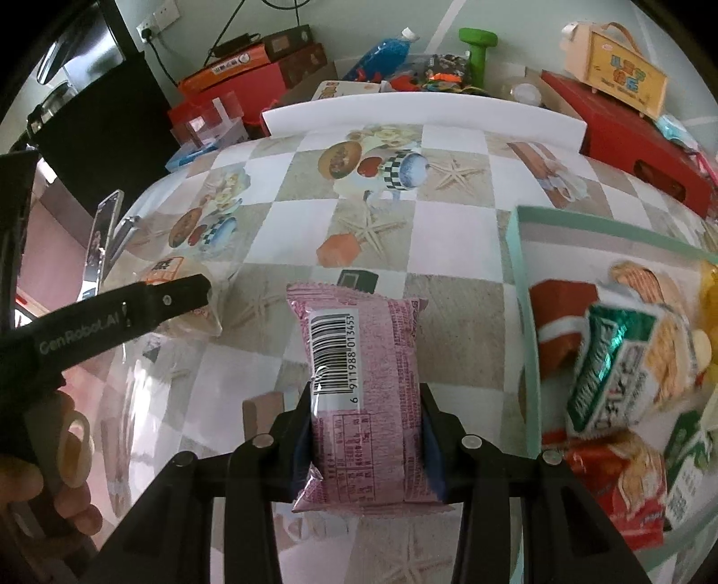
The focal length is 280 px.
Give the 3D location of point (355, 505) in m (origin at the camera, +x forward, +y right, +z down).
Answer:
(0.084, -0.003, 0.068)

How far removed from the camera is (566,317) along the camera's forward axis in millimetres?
110

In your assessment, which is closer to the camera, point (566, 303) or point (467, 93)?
point (566, 303)

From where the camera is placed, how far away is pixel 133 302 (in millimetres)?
76

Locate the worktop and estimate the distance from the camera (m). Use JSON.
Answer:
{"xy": [453, 234], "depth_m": 0.176}

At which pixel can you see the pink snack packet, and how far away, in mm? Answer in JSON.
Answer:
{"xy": [364, 395], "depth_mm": 94}

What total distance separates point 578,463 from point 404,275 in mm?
142

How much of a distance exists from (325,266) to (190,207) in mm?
206

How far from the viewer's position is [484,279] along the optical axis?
158 mm

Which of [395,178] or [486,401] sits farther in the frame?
[395,178]

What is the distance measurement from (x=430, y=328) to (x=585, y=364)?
86 millimetres

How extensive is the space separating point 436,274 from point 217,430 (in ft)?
0.545

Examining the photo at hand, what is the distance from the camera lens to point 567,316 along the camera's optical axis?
110 millimetres

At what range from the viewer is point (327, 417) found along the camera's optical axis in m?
0.091

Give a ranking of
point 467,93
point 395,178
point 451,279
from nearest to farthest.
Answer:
point 451,279
point 395,178
point 467,93

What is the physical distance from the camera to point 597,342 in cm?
8.5

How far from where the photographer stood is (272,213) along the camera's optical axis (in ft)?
0.707

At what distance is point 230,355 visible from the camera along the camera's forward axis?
6.40 inches

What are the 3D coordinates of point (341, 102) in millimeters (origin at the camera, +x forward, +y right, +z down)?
(252, -26, -252)

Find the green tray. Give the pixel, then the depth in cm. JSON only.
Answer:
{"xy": [530, 337], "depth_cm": 11.3}
